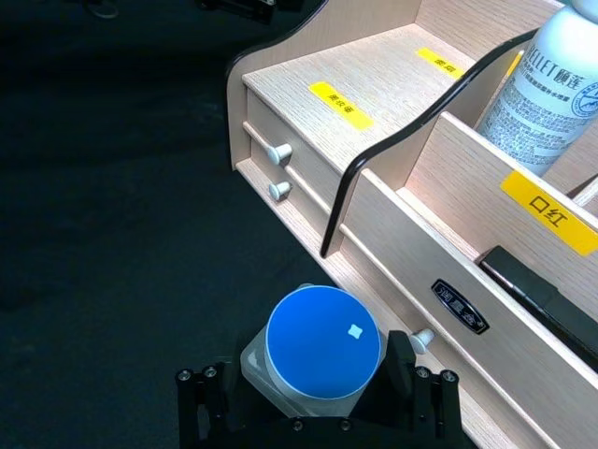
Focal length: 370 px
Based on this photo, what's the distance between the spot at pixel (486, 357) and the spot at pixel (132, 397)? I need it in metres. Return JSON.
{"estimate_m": 0.183}
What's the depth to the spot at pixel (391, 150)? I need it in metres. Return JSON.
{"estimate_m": 0.194}
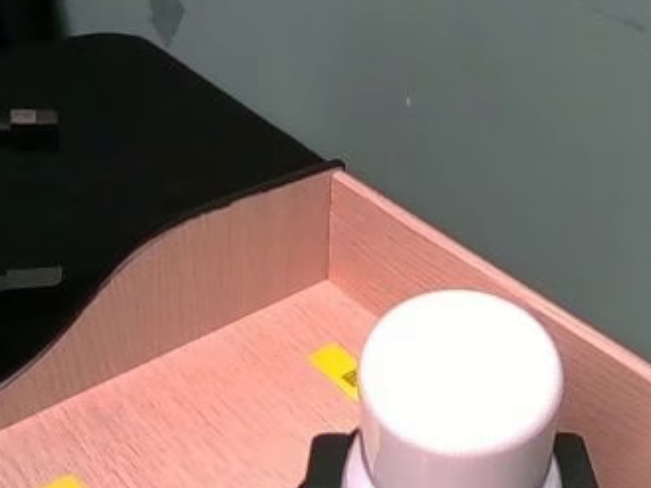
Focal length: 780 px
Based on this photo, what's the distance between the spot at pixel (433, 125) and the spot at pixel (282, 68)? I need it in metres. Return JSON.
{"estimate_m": 0.175}
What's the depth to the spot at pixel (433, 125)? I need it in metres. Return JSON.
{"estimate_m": 0.505}
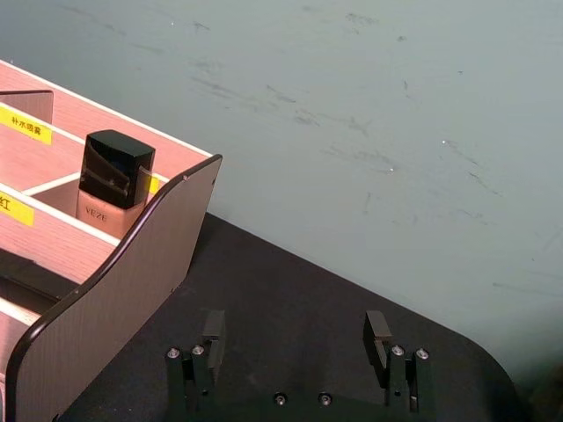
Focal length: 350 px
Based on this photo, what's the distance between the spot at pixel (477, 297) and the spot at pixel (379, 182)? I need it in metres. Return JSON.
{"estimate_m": 0.196}
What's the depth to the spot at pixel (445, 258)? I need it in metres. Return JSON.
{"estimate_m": 0.432}
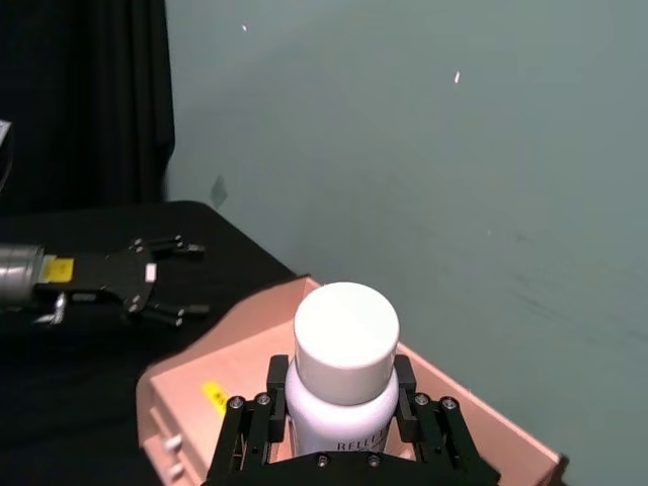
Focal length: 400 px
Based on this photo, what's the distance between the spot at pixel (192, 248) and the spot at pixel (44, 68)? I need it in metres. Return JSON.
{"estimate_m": 0.695}
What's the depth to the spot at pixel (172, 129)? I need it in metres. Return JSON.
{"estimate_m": 0.975}
